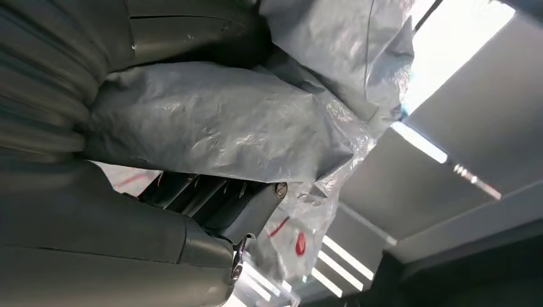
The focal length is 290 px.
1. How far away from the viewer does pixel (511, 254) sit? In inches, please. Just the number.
53.5
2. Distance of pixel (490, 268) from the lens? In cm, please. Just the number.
142.0
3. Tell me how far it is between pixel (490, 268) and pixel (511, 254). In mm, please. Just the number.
123
